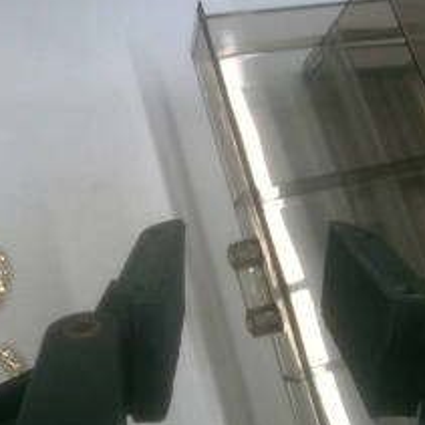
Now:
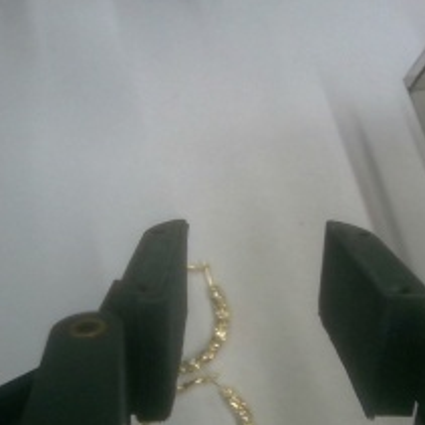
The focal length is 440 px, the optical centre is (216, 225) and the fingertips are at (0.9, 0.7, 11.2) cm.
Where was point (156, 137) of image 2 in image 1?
out of view
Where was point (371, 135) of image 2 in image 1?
[175, 104]
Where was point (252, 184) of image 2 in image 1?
[46, 150]
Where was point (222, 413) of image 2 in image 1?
out of view
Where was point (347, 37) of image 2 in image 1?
[159, 6]
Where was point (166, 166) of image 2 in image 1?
out of view
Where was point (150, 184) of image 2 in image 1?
out of view
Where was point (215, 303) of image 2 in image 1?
out of view
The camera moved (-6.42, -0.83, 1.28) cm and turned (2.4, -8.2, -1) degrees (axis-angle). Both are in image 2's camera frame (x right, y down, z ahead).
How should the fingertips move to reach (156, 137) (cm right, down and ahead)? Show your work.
Match in image 1: out of view, so can't triangulate
Estimated depth ≈ 19.8 cm
Right of the camera = (x - centre x) * depth / focal length = (156 - 216) * 19.8 / 440 = -2.7 cm
Down from the camera = (y - centre y) * depth / focal length = (137 - 225) * 19.8 / 440 = -4.0 cm
From the fingertips = (right, down, depth) - fingertips = (-2.7, -4.0, 19.8) - (0.9, 0.7, 11.2) = (-3.6, -4.7, 8.6) cm
Would the fingertips close on that exact spot? no
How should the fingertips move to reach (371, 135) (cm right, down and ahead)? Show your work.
Match in image 1: (175, 104)
Lens distortion: small
Corrected for the turn = (175, 104) rotated by (-2.4, 8.2, 1) degrees = (240, 124)
Parallax in x = 240 - 371 = -131 px
Pixels from centre = 240 - 216 = 24 px
Depth = (focal length * move right - pixels from centre * move ahead) / parallax = (440 * (-6.42) - 24 * 1.28) / (-131) = (-2824.8 - 30.72) / (-131) = -2855.52 / (-131) = 21.8 cm
Right of the camera = (x - centre x) * depth / focal length = (371 - 216) * 21.8 / 440 = 7.7 cm
Down from the camera = (y - centre y) * depth / focal length = (135 - 225) * 21.8 / 440 = -4.5 cm
From the fingertips = (right, down, depth) - fingertips = (7.7, -4.5, 21.8) - (0.9, 0.7, 11.2) = (6.8, -5.2, 10.6) cm
Would the fingertips close on that exact spot? no
